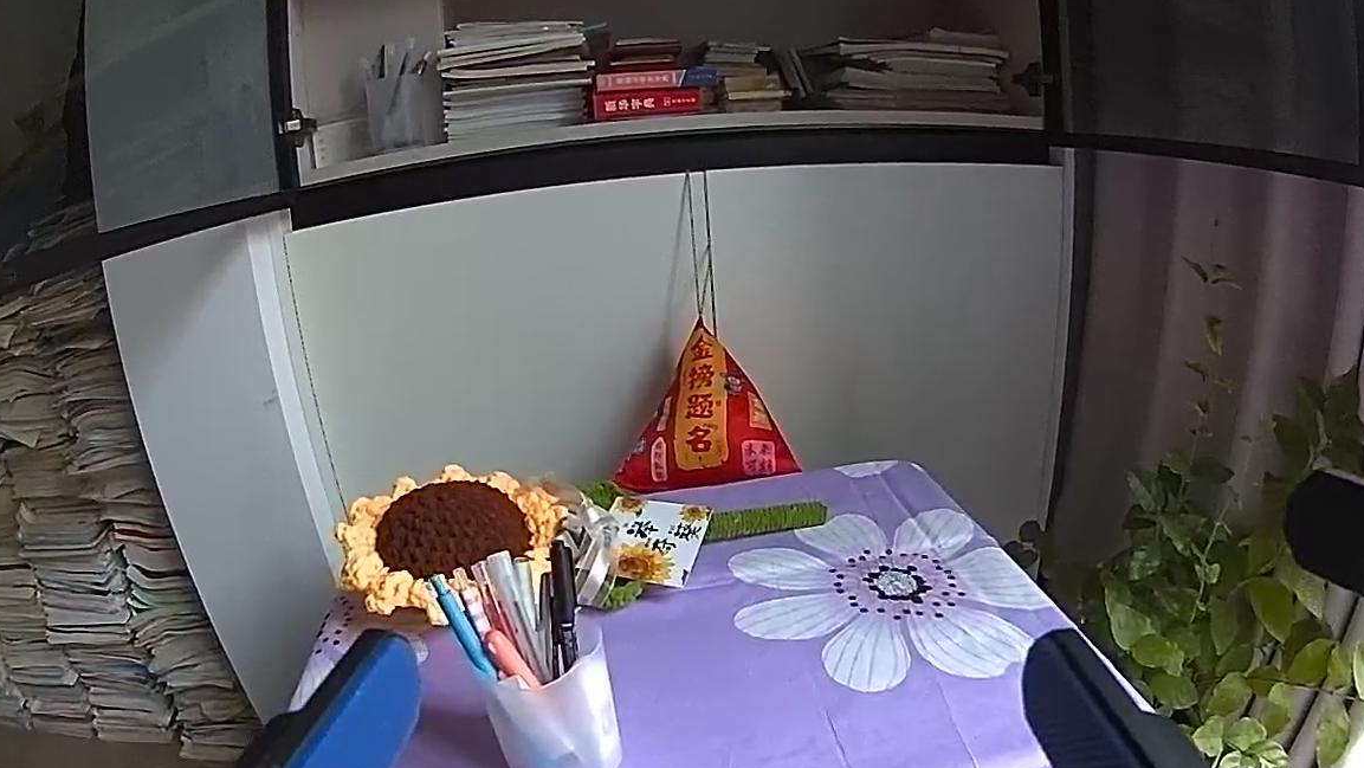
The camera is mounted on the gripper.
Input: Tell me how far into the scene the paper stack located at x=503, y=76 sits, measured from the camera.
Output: 77.7 cm
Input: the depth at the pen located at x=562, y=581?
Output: 39.0 cm
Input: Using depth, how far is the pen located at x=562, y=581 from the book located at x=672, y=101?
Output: 62.8 cm
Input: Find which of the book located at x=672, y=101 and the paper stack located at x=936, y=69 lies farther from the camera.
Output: the paper stack
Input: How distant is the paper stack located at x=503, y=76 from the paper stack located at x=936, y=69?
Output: 61.2 cm
